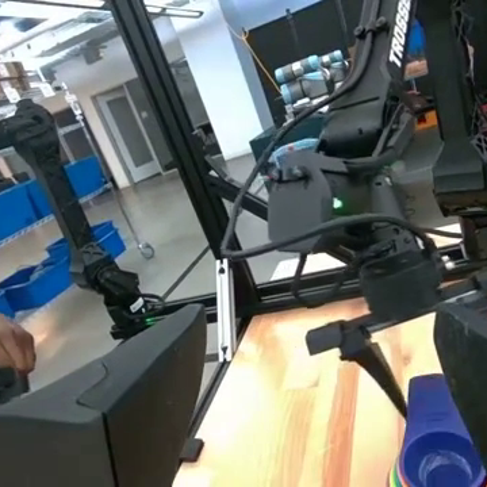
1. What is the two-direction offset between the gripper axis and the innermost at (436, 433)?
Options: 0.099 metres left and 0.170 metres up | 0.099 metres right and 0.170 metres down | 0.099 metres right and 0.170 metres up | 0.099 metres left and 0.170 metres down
0.099 metres right and 0.170 metres down
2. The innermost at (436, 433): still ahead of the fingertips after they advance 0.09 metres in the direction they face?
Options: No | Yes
Yes
